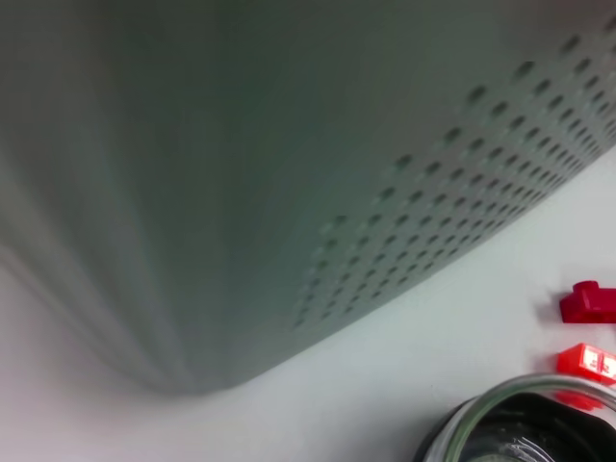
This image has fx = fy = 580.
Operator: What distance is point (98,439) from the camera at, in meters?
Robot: The range from the camera to point (98,439) is 0.189 m.
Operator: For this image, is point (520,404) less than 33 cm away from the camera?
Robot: Yes
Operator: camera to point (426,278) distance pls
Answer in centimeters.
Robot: Point (426,278) sits 21.5 cm from the camera.
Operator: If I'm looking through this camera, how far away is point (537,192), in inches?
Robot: In camera coordinates, point (537,192) has a depth of 7.3 in.
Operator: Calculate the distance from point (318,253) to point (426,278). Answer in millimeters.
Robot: As the crow flies, point (318,253) to point (426,278) is 113 mm.
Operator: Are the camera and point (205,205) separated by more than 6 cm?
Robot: Yes
